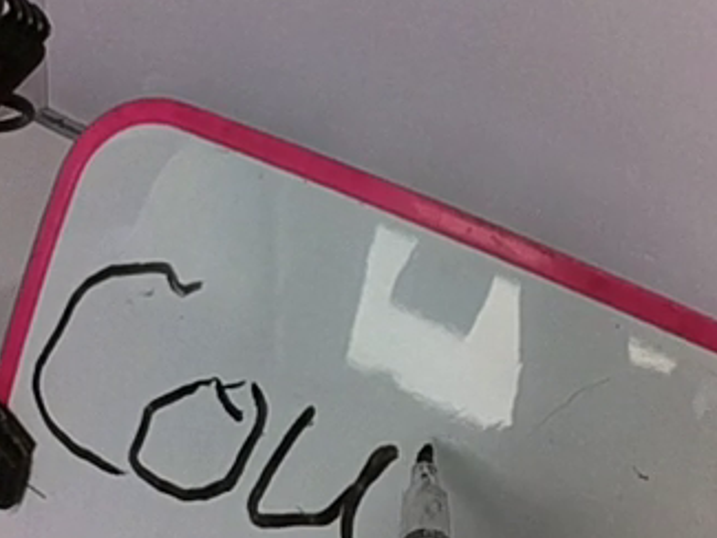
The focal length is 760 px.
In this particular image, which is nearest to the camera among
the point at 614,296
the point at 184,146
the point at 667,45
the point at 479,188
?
the point at 614,296

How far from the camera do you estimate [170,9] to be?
632 millimetres

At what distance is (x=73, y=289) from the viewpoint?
6.60 inches

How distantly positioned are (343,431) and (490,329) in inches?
1.41

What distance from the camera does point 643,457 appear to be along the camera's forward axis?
133 millimetres

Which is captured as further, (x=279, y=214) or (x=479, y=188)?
(x=479, y=188)

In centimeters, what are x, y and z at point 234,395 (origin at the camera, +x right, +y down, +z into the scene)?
(-2.6, 2.6, 15.6)

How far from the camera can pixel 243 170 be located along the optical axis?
6.17 inches

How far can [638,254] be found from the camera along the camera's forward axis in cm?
49.2

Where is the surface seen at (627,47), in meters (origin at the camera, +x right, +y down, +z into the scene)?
(0.163, -0.138, 0.435)

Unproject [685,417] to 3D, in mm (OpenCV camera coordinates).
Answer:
(61, 28, 131)

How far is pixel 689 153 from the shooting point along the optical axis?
441mm

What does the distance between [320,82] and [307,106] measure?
2.6cm

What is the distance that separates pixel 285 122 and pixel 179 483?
0.488m

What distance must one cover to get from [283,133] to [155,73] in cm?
15.6

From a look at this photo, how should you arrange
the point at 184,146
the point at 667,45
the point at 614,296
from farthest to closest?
the point at 667,45 > the point at 184,146 > the point at 614,296

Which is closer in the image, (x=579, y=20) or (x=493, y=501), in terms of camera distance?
(x=493, y=501)

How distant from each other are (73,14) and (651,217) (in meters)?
0.581

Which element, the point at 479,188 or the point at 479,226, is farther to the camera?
the point at 479,188

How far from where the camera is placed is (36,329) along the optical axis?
0.559 feet

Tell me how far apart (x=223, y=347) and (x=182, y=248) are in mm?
23

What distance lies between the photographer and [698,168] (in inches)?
17.37

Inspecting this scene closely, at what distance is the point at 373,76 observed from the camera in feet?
1.801
